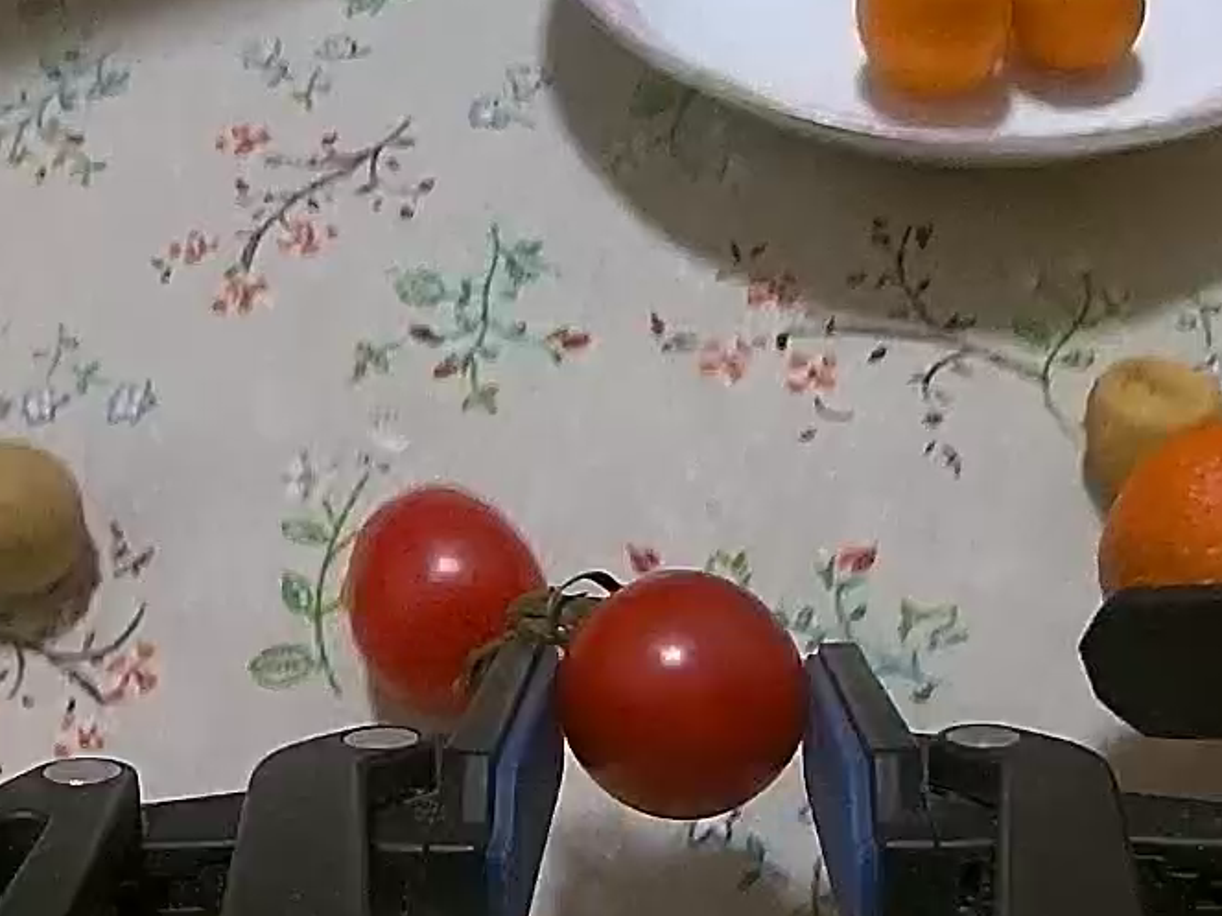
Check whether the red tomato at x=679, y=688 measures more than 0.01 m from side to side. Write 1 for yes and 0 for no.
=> 1
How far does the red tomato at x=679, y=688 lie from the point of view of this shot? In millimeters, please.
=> I'd say 142 mm.
